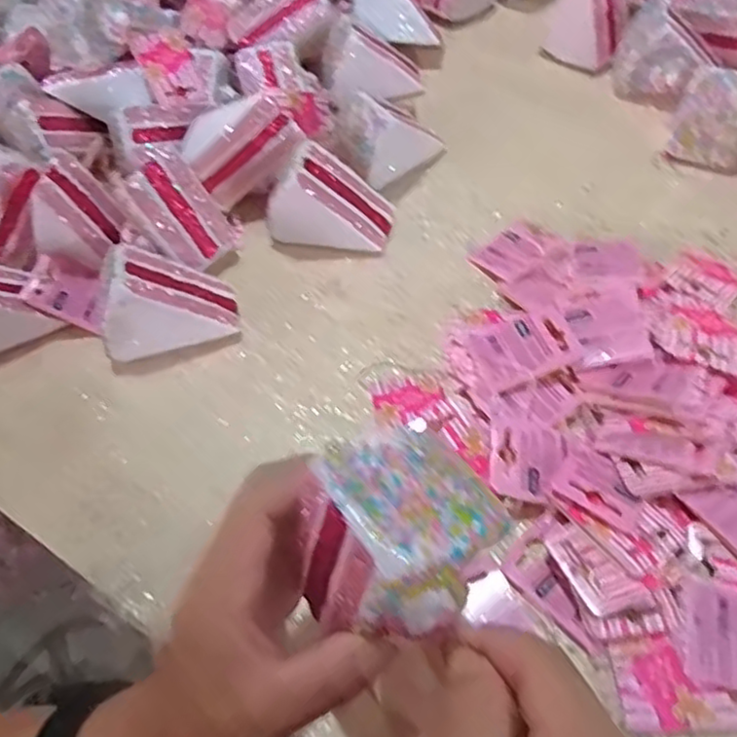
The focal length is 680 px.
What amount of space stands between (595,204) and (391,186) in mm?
163

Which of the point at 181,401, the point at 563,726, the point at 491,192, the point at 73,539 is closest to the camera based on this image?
the point at 563,726

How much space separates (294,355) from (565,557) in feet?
0.70

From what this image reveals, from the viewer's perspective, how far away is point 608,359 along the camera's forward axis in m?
0.41

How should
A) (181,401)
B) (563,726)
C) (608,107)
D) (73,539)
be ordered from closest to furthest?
(563,726), (73,539), (181,401), (608,107)

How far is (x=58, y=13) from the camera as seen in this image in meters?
0.51

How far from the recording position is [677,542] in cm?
36.3

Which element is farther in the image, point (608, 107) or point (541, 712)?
point (608, 107)

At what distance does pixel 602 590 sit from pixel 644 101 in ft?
1.48

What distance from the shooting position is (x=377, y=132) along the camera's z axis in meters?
0.52

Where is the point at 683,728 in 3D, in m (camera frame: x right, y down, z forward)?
(0.145, 0.165, 0.325)

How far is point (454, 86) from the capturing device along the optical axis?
0.63 m

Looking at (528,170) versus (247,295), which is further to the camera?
(528,170)

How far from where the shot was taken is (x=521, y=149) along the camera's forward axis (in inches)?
22.86

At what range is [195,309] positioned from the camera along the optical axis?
453mm

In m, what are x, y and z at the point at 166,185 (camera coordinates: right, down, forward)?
(-0.140, -0.127, 0.459)

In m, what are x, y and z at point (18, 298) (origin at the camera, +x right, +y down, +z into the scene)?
(-0.244, -0.049, 0.462)

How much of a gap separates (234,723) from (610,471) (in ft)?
0.78

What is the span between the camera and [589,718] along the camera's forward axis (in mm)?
201

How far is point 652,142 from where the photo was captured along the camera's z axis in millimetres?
575

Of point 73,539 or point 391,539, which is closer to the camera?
point 391,539

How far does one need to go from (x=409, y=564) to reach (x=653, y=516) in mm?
203

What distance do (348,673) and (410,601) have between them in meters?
0.04
